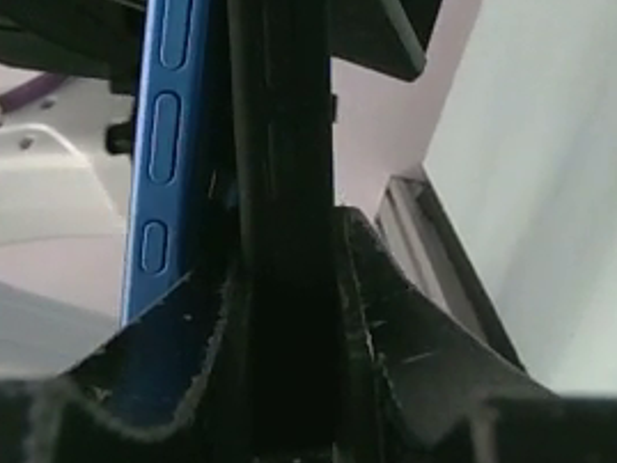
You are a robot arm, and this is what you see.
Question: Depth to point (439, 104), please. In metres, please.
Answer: 0.768m.

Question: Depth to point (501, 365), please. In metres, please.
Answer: 0.081m.

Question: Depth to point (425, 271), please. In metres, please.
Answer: 0.681m.

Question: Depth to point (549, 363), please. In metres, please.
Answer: 0.497m.

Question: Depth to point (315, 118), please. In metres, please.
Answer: 0.112m.

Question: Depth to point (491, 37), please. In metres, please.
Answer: 0.659m.

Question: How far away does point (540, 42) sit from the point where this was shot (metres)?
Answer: 0.578m.

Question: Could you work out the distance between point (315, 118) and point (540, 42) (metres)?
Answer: 0.502m.

